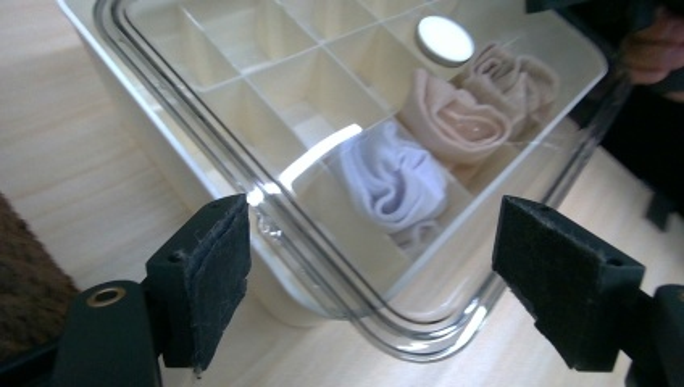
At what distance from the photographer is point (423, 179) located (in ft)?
0.538

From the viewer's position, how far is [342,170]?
0.524 ft

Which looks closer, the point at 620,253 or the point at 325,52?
the point at 620,253

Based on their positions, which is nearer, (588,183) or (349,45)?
(349,45)

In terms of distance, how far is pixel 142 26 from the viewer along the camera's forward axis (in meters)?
0.195

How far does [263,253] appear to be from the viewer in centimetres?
11.5

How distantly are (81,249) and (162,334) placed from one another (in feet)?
0.456

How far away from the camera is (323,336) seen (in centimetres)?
18.5

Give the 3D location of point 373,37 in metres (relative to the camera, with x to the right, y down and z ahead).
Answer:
(0.022, -0.111, 0.248)

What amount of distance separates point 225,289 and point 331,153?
0.316 feet

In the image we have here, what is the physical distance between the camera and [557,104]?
23.0 cm

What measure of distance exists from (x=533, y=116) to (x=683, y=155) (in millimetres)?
224

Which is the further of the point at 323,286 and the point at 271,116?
the point at 271,116

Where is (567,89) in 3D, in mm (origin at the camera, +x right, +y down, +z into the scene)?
(160, -74, 247)

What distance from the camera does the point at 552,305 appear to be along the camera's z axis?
78 millimetres

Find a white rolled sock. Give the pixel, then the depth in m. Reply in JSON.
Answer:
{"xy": [394, 183], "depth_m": 0.156}

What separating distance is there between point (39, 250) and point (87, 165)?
0.166 feet

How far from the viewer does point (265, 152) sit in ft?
0.699
